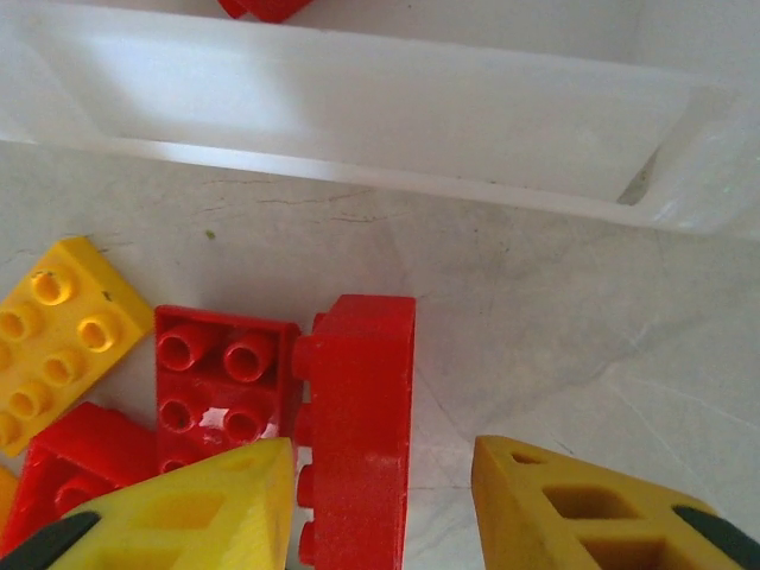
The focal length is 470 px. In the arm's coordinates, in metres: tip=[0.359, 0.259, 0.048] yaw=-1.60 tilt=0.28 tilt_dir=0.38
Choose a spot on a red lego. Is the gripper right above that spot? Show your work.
Red lego: at (354, 359)
Spot straight below the gripper: (381, 462)
Gap right in the picture ≈ -0.005 m
Gap up in the picture ≈ 0.022 m
Picture right, in the arm's axes = (cos(yaw), sin(yaw)) = (cos(-1.60), sin(-1.60)) = (-0.029, -1.000)
Picture up, in the arm's axes = (-sin(yaw), cos(yaw)) = (1.000, -0.029)
Move = gap right × picture right + gap up × picture up = -0.005 × (-0.029, -1.000) + 0.022 × (1.000, -0.029) = (0.022, 0.004) m
Goal = tip + move = (0.359, 0.259) + (0.022, 0.004) = (0.381, 0.263) m
Length of the move = √(0.022² + 0.004²) = 0.022 m
Lined up (within 0.02 m)? 0.022 ≥ 0.02, so no
